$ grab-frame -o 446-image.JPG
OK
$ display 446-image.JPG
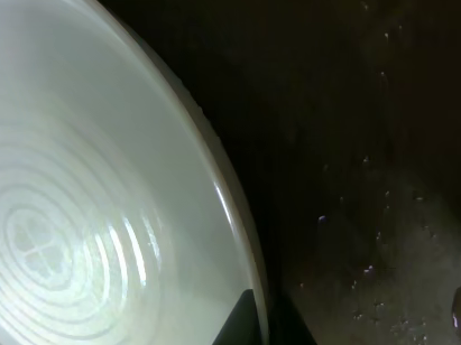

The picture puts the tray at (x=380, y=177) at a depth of 0.081 m.
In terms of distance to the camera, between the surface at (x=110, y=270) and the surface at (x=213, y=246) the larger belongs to the surface at (x=110, y=270).
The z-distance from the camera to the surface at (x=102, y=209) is 0.117 m.
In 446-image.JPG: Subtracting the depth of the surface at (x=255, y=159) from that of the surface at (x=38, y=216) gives 0.040 m.
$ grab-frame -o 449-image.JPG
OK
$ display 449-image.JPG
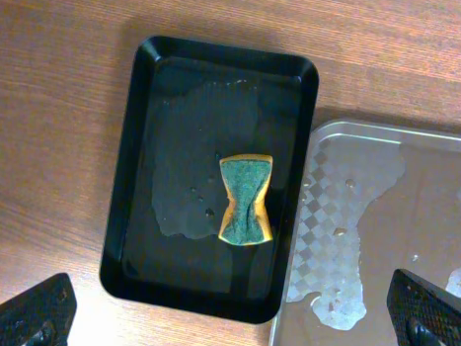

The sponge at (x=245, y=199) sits 0.329 m from the camera.
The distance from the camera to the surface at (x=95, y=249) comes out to 0.367 m.
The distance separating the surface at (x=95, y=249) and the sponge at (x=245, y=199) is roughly 0.184 m.
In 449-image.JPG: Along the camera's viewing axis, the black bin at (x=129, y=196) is 0.359 m out.
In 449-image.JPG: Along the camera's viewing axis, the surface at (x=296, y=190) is 0.336 m out.
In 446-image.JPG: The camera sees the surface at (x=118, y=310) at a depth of 0.128 m.
